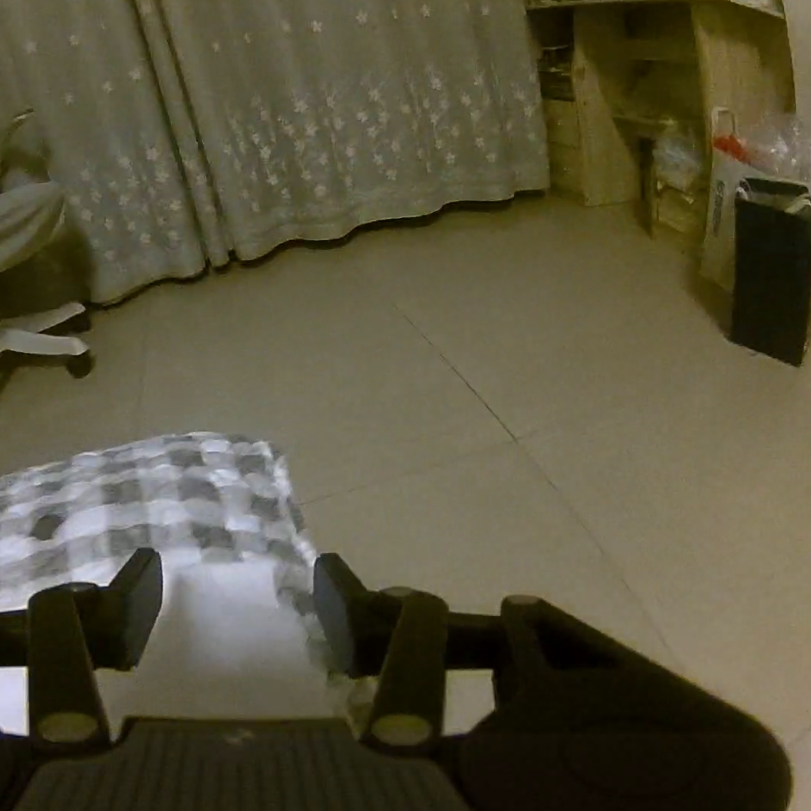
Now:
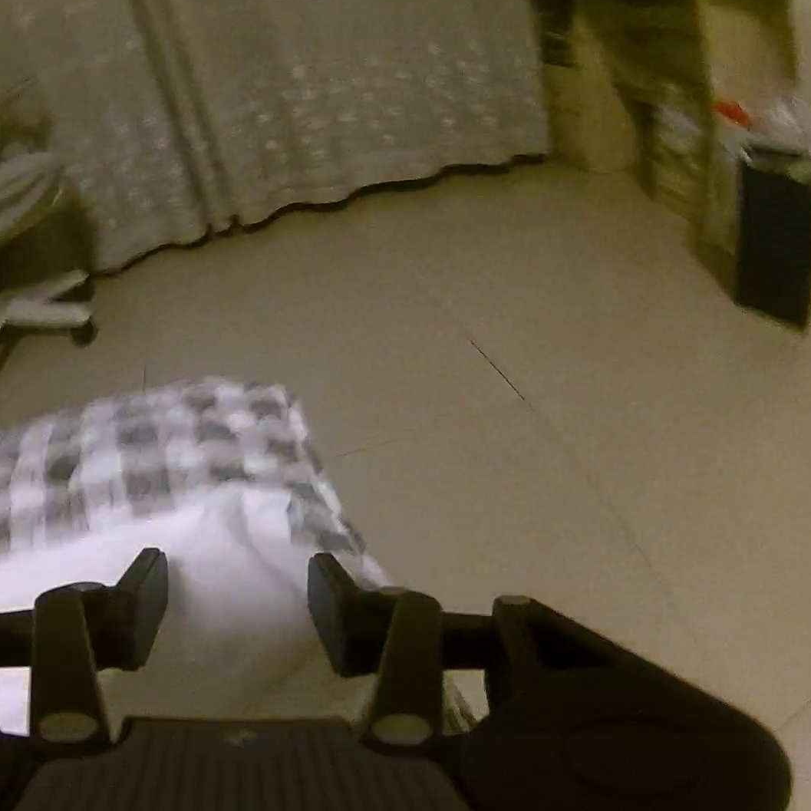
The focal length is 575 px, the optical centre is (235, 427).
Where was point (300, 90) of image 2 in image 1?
[303, 124]
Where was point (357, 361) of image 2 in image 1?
[351, 400]
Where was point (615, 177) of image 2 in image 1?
[614, 212]
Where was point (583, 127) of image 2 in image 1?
[582, 163]
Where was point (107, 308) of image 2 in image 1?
[104, 340]
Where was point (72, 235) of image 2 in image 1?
[71, 266]
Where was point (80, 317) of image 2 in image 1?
[78, 348]
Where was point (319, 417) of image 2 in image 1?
[311, 455]
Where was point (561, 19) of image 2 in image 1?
[561, 53]
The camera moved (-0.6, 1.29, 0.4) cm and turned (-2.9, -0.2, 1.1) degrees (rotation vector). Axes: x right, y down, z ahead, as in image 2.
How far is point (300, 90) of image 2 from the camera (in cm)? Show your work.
Match in image 1: (303, 124)
Lens distortion: too large to triangulate
Estimated depth ≈ 140.0 cm
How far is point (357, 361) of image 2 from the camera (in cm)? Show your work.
Match in image 1: (351, 400)
Lens distortion: small
With the camera's turn undone = (351, 400) rotated by (2.9, 0.2, -1.1) degrees = (353, 368)
Disparity in y = 368 − 361 = 7 px, too small to triangulate
Estimated depth ≈ 98.3 cm
